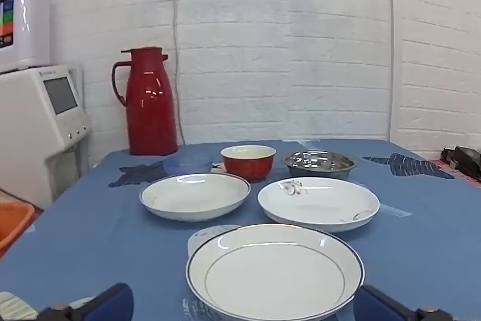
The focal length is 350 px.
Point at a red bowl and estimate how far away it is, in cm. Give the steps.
Location: (248, 161)
Endpoints: (223, 163), (272, 163)
Span in the image = 272 − 223 = 49 px
Actual span ≈ 9.3 cm
Distance = focal length × actual span / span in the image = 350 × 9.3 / 49 = 66.4 cm
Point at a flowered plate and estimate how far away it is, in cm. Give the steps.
Location: (317, 202)
Endpoints: (259, 191), (376, 214)
Span in the image = √((376 − 259)² + (214 − 191)²) = 119 px
Actual span ≈ 17.8 cm
Distance = focal length × actual span / span in the image = 350 × 17.8 / 119 = 52.4 cm
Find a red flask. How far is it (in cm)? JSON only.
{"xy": [148, 104], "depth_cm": 85.4}
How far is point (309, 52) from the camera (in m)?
0.954
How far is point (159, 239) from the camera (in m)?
0.458
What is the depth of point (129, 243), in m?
0.444
